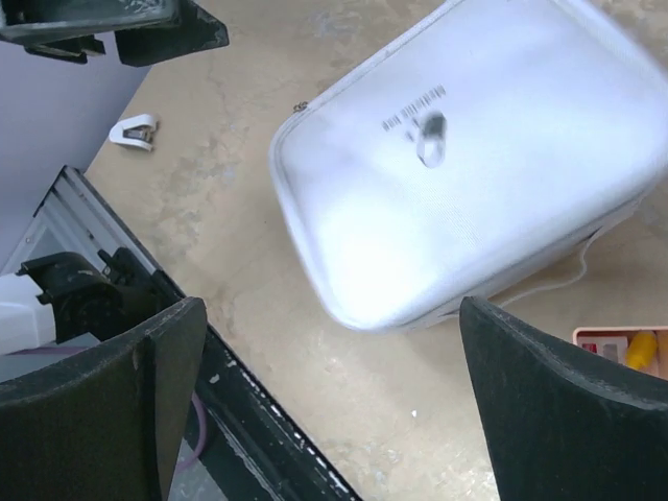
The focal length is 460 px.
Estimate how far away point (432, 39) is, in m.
0.36
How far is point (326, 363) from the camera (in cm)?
46.7
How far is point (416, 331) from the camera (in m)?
0.43
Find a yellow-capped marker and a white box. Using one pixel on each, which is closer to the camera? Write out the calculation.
Yellow-capped marker: pixel (643, 344), depth ≈ 33.6 cm
White box: pixel (493, 141), depth ≈ 29.8 cm
Comparison: 29.8 < 33.6
Answer: white box
